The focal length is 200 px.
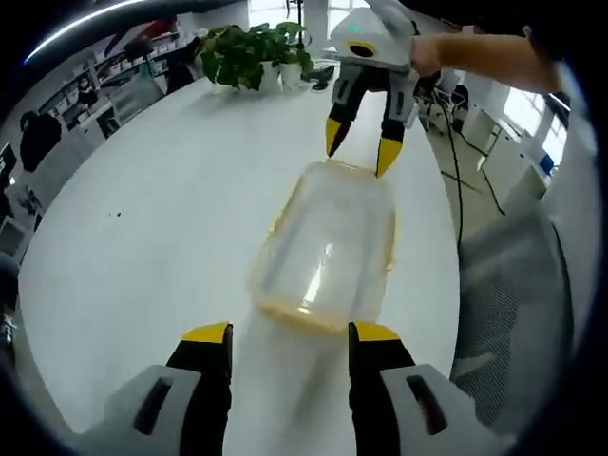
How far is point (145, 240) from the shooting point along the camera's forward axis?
0.245 metres

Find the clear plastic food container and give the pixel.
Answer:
(329,249)

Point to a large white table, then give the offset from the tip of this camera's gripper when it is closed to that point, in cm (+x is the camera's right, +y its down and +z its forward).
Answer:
(142, 218), offset (-26.8, -7.0, 14.3)

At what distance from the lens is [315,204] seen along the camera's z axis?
0.946ft

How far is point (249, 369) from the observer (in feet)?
0.546

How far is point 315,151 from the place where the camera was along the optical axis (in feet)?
1.194

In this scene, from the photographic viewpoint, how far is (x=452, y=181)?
5.180 ft

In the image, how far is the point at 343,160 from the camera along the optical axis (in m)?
0.352

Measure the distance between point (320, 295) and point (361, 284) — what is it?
51 millimetres

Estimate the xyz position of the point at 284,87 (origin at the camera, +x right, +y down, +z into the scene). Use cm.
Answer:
(-5.5, -48.4, 55.9)

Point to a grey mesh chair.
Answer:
[509,313]

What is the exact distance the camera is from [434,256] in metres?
0.246

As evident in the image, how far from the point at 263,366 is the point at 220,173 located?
30.3 cm

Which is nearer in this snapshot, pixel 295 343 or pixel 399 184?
pixel 295 343

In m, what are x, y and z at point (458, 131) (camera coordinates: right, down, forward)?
(2.753, -1.723, 2.369)

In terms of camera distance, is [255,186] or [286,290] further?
[255,186]

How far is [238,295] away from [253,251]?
0.193 feet

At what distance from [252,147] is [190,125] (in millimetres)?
260

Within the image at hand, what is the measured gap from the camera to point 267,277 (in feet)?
0.740

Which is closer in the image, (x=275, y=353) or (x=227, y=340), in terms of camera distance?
(x=227, y=340)
